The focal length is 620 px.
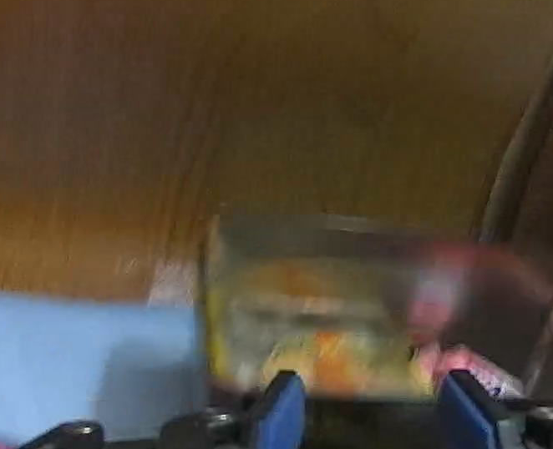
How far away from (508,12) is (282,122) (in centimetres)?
14.3

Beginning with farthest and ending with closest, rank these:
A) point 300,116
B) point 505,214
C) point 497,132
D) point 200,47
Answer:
point 505,214 > point 497,132 > point 300,116 > point 200,47

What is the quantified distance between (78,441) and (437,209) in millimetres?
338

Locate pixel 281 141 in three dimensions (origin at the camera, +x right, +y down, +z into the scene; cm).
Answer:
(0.3, -4.7, 35.0)

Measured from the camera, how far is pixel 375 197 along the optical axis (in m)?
0.381

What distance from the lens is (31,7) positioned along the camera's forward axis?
0.948 feet

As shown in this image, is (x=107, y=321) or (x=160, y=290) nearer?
(x=107, y=321)

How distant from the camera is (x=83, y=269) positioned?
0.346 m

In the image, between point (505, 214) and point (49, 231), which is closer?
point (49, 231)

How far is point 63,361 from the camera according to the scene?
28.5 cm

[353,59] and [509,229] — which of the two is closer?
[353,59]

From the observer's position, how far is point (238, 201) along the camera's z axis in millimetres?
362

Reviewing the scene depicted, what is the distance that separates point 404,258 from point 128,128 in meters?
0.162

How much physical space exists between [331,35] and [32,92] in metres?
0.163

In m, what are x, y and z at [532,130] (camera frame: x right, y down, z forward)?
(0.168, -0.064, 0.385)

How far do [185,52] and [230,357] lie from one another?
18.6 cm

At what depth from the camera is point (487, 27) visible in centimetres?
32.5

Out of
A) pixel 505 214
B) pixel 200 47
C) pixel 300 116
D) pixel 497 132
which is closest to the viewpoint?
pixel 200 47

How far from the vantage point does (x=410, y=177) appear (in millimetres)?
379

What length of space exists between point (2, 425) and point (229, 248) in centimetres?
12.7

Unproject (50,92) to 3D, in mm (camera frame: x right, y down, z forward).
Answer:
(-122, -70, 312)

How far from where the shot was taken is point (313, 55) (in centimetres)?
32.4

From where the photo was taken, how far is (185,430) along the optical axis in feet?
0.324
